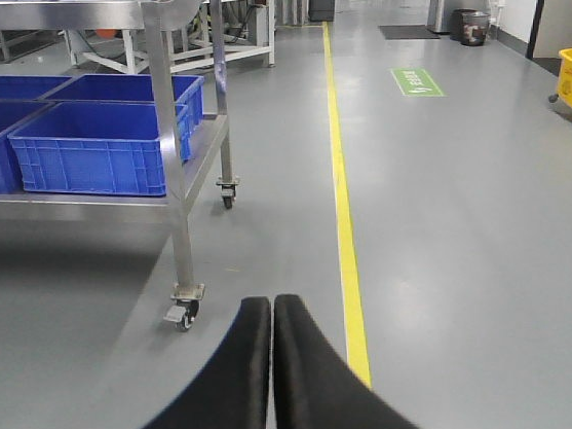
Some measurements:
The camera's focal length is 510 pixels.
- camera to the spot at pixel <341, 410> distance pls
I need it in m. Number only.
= 0.07
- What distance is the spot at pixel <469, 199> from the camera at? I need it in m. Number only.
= 2.15
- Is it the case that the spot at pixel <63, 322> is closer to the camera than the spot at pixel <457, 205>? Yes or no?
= yes
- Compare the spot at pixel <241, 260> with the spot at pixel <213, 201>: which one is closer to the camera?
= spot at pixel <241, 260>
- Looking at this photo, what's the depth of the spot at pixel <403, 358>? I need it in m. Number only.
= 1.36
